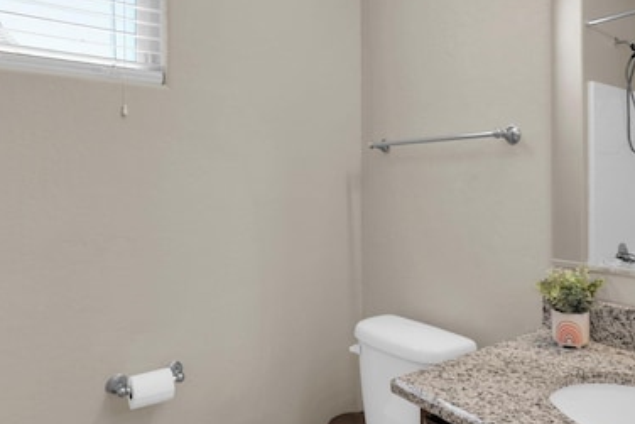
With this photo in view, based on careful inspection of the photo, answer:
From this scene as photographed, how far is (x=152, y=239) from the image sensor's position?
161 cm

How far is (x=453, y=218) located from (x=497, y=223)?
0.18m

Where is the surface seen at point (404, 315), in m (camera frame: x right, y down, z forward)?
(0.33, 0.38, 1.77)

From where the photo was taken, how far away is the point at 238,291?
5.75ft

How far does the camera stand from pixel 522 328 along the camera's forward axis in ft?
4.37

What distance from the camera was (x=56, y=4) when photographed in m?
1.49

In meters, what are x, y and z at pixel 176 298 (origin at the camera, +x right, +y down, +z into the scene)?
(-0.43, 0.27, 1.65)

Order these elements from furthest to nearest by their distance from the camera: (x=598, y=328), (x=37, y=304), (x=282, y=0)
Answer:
1. (x=282, y=0)
2. (x=37, y=304)
3. (x=598, y=328)

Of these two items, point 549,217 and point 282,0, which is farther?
point 282,0

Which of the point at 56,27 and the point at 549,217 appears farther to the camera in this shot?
the point at 56,27

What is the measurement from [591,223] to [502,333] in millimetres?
443

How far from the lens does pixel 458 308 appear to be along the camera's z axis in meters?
1.54

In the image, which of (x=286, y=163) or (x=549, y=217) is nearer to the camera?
(x=549, y=217)

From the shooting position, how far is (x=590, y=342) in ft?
3.65

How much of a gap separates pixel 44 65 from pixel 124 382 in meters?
0.93

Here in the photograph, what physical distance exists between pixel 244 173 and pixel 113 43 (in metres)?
0.55

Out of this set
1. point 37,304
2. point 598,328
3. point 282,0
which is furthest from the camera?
point 282,0

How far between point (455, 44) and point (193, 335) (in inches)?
50.3

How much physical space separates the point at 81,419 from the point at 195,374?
0.31m

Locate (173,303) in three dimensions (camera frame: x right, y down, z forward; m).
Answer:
(-0.44, 0.28, 1.65)

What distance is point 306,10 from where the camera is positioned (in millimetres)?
1832

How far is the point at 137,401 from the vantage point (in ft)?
4.97

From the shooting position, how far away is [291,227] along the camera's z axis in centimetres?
185
